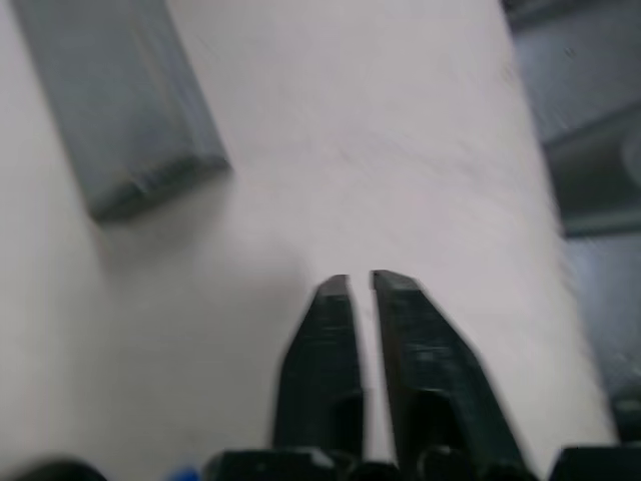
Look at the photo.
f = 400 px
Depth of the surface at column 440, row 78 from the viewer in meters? 0.154 m.
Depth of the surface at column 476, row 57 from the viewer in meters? 0.154 m.
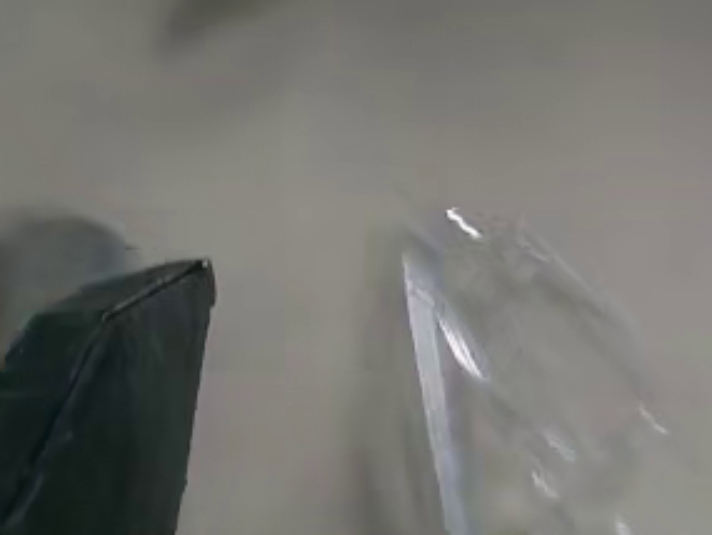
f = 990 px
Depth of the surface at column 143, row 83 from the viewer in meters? 0.230 m.
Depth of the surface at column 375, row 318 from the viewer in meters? 0.197 m.
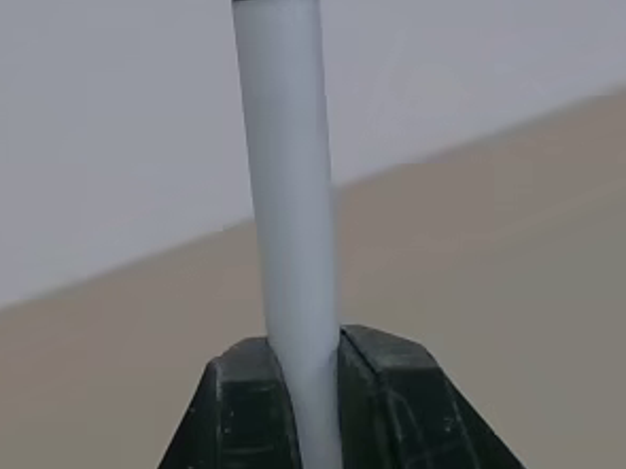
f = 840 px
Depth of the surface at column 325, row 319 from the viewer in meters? 0.091 m.
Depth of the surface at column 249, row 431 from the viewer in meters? 0.072 m.
